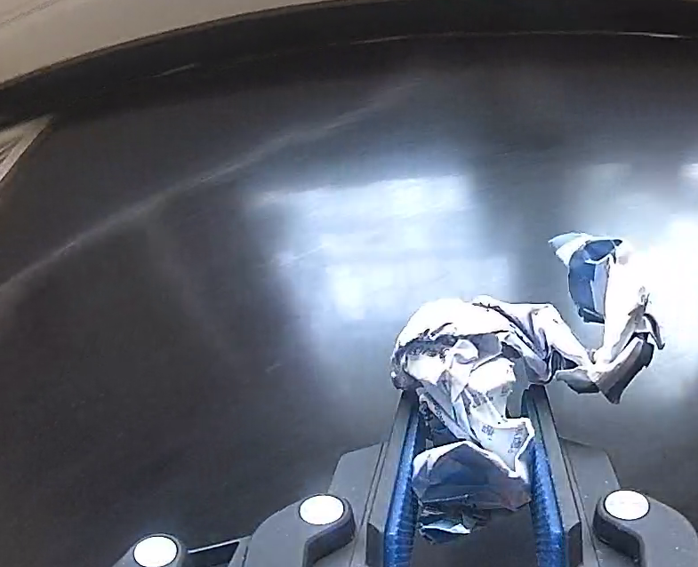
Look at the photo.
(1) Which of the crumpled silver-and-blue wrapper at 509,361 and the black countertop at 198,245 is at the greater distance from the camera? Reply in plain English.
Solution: Given the crumpled silver-and-blue wrapper at 509,361 and the black countertop at 198,245, the farther one from the lens is the black countertop.
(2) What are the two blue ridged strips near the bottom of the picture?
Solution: They are the inner gripping pads on the gripper's two fingers.
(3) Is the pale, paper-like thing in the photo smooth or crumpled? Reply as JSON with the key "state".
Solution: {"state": "crumpled"}
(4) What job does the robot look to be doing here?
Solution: It seems to be picking up a piece of trash from a dark, shiny surface.
